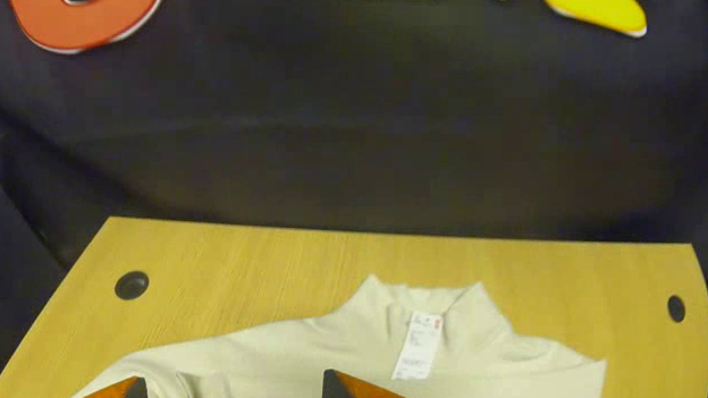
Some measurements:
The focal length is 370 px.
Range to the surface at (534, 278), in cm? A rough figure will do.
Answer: 51cm.
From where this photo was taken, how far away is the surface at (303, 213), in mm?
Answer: 529mm.
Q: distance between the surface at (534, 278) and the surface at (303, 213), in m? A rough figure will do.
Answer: 0.38m.
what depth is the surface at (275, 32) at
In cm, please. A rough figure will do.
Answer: 34cm.
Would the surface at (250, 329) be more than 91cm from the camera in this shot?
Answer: No.
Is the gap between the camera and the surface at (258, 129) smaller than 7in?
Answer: No.
